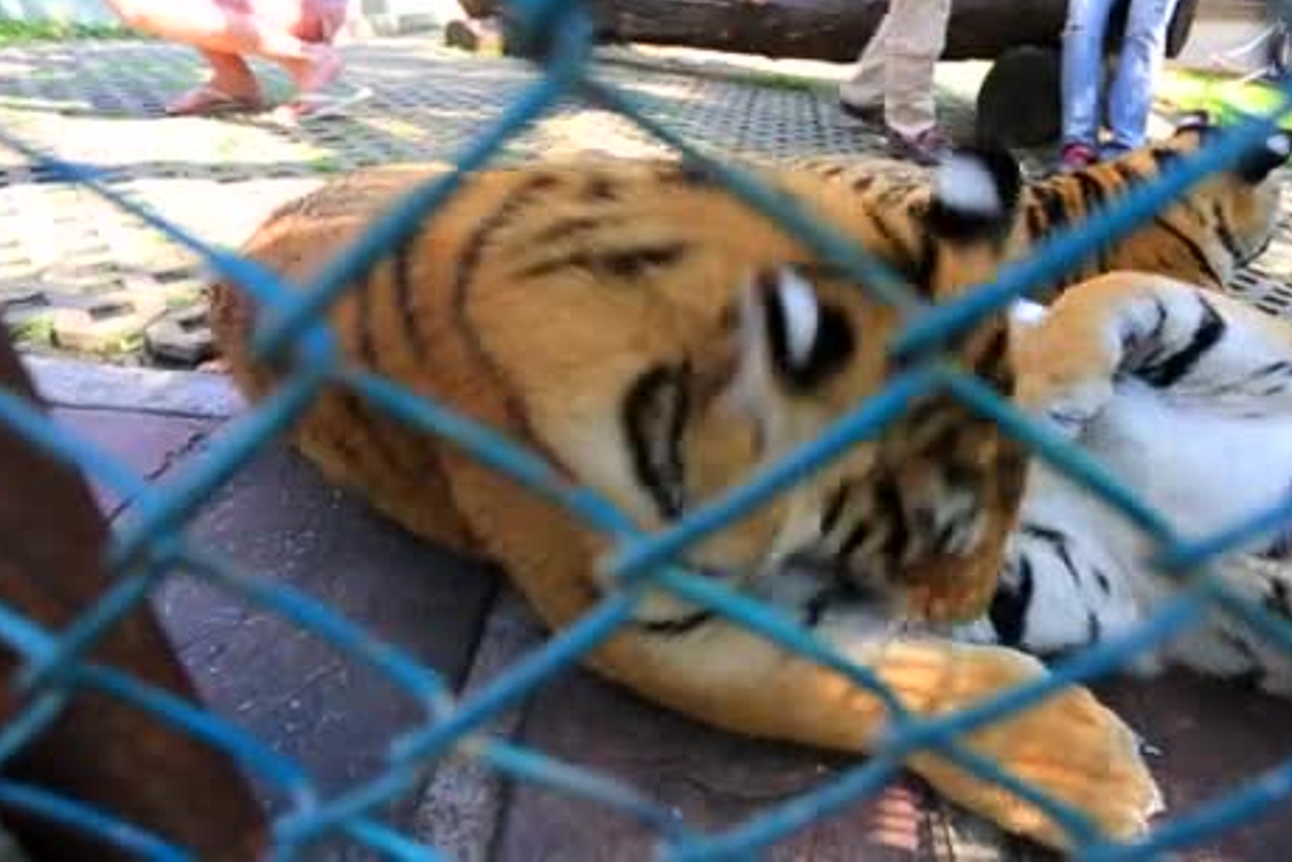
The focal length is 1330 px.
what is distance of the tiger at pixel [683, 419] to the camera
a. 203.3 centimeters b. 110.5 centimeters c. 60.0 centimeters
b.
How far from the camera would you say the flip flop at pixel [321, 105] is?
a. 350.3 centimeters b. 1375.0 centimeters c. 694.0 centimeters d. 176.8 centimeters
a.
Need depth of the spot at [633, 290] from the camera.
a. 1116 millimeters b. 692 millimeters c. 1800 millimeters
a.
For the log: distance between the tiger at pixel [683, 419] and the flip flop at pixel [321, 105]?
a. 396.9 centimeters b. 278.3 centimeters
b.
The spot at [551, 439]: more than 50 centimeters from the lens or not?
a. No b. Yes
b.
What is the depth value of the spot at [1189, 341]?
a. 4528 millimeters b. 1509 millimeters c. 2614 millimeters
b.
